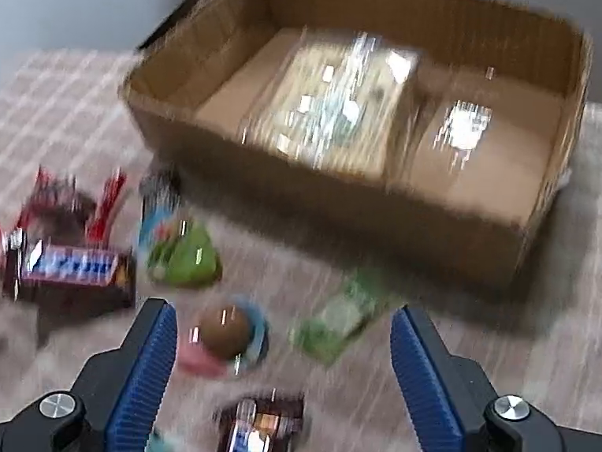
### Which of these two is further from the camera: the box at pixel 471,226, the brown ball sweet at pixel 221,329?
Probably the brown ball sweet.

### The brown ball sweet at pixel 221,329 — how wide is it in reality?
I'd put it at 2.8 centimeters.

